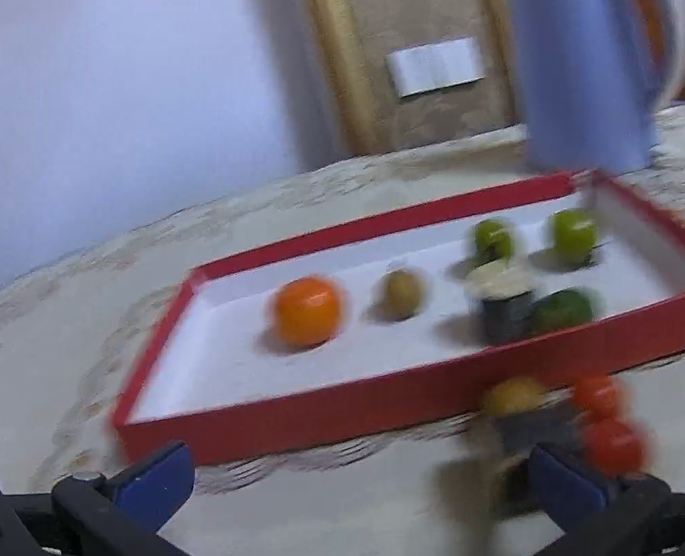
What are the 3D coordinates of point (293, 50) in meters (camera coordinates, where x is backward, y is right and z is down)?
(-0.950, -0.100, -0.459)

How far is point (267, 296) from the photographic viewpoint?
370 mm

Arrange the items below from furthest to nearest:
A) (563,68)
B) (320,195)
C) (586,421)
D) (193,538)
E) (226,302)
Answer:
(320,195) > (563,68) > (226,302) > (193,538) > (586,421)

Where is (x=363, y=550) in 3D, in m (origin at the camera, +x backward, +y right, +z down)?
(-0.162, 0.007, 0.097)

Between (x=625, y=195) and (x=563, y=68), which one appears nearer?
(x=625, y=195)

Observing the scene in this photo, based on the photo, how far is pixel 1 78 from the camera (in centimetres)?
82.0

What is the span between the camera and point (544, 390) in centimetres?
20.3

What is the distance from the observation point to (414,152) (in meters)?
0.685

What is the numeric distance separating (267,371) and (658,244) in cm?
24.8

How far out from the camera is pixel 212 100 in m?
0.951

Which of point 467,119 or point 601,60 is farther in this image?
point 467,119

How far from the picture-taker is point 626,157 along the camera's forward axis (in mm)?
427

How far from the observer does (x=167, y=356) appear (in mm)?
300

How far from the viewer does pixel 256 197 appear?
2.246ft

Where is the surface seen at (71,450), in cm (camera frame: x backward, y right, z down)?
(-26.3, -16.4, 10.0)

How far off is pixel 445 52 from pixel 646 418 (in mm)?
899

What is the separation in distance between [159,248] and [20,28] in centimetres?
68.2

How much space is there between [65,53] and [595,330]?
104.7 centimetres

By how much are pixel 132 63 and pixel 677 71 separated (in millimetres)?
920

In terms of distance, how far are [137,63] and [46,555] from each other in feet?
3.354

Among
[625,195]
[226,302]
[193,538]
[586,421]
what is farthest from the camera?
[226,302]

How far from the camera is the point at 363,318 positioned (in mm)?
306

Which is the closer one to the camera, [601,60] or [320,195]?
[601,60]
